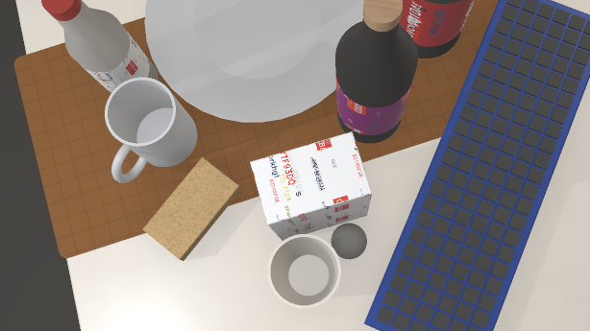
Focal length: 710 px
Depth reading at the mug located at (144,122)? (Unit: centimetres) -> ~84.3 cm
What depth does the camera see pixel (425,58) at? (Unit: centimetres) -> ~83.7 cm
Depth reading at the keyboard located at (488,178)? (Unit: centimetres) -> ~79.1 cm
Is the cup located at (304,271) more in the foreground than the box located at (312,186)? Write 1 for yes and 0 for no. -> 0
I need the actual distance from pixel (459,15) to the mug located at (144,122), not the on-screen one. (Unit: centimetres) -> ~38.1 cm
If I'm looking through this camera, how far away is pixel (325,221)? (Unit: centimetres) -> ~74.5 cm
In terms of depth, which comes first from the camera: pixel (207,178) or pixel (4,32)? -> Pixel (207,178)
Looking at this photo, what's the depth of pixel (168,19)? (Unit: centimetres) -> ~85.9 cm
